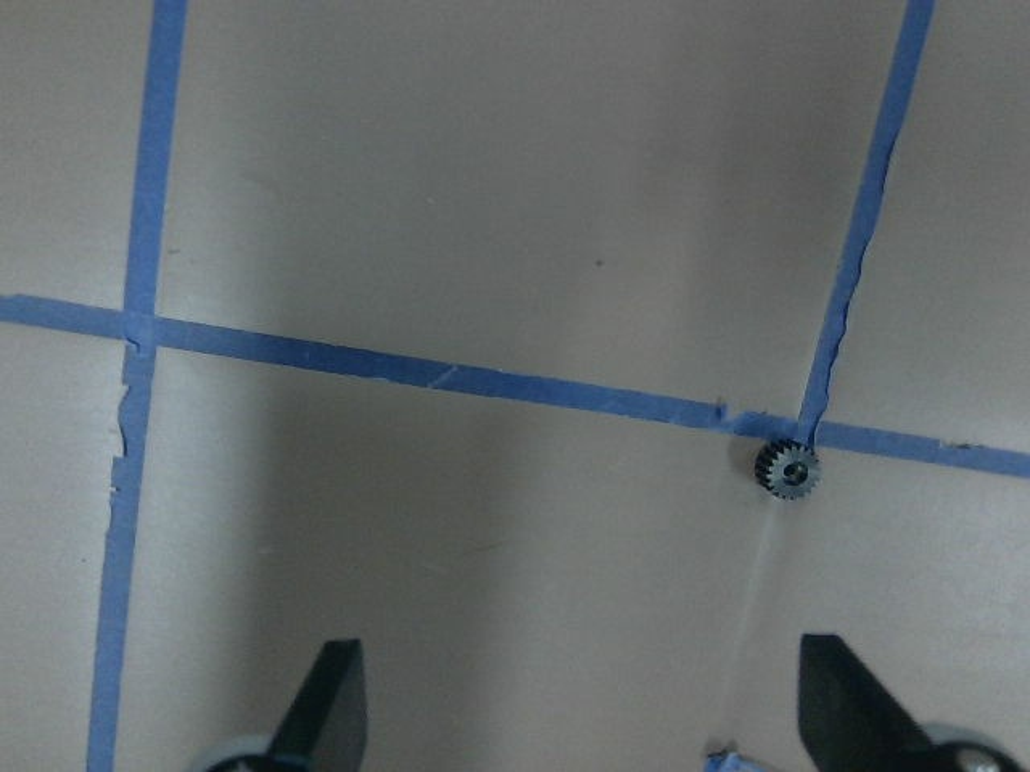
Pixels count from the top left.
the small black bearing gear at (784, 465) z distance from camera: 11 in
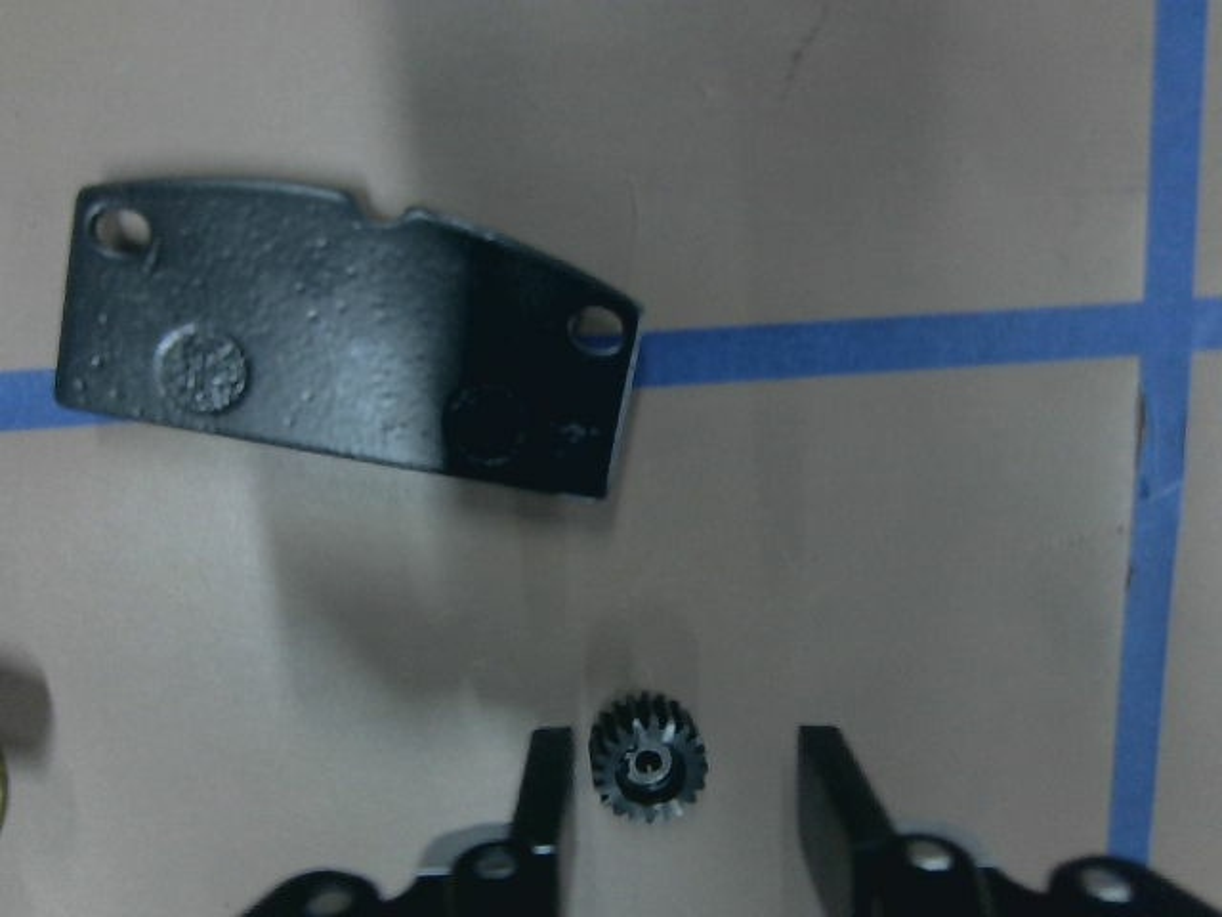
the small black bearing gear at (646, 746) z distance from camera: 7 in
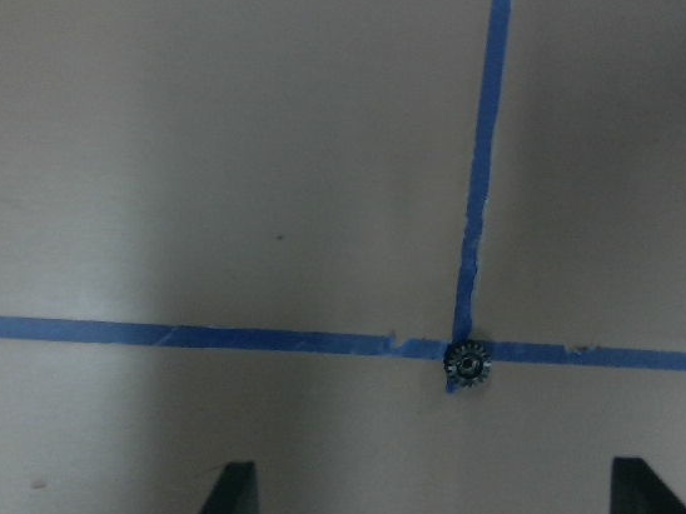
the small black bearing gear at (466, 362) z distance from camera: 11 in
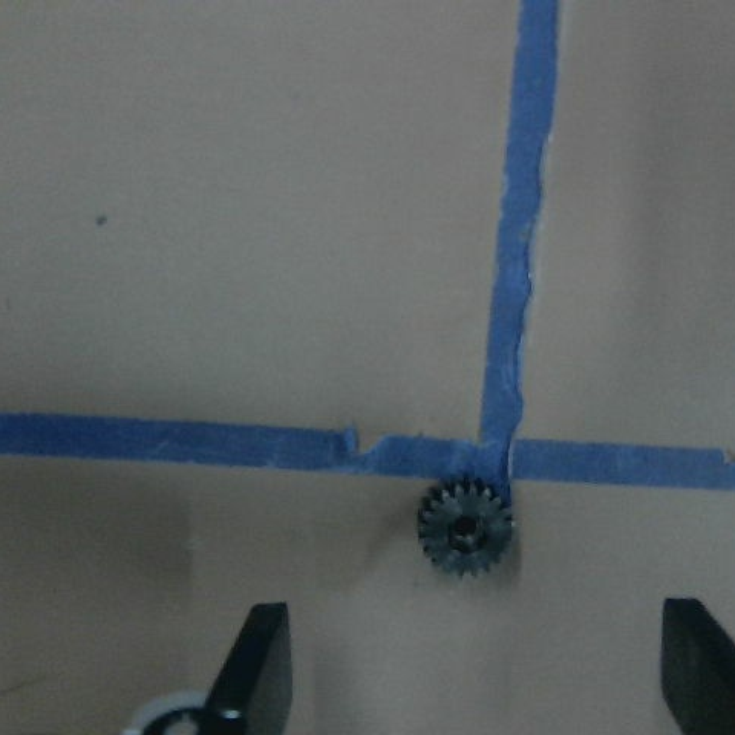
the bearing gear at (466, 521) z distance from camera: 6 in
